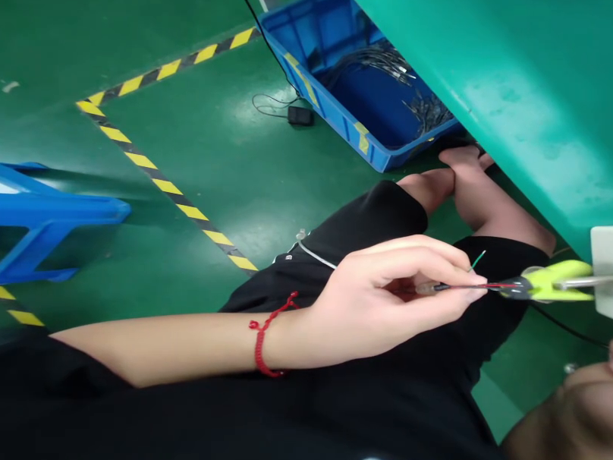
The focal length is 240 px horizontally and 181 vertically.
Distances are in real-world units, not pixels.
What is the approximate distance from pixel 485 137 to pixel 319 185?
0.798m

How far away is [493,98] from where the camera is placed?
13.6cm

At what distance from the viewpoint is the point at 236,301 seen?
0.352 metres

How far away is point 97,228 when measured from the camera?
1.130 meters

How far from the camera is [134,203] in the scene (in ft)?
3.515

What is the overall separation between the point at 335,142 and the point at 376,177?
9.02 inches

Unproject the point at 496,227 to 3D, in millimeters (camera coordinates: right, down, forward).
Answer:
(381, -3, 401)

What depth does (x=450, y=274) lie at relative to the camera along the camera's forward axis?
0.411 ft

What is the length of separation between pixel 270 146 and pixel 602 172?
944 millimetres

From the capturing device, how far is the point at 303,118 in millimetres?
851

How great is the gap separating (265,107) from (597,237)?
1037 millimetres

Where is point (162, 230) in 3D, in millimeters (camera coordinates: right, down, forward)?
(-495, -2, 1072)

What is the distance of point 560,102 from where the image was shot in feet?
0.406

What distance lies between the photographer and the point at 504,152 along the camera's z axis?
0.138 m

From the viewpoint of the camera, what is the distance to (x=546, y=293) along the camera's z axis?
0.113 meters

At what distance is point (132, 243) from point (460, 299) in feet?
3.933

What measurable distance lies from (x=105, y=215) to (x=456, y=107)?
124.1cm

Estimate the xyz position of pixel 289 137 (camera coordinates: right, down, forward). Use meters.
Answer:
(-0.059, -0.449, 0.903)
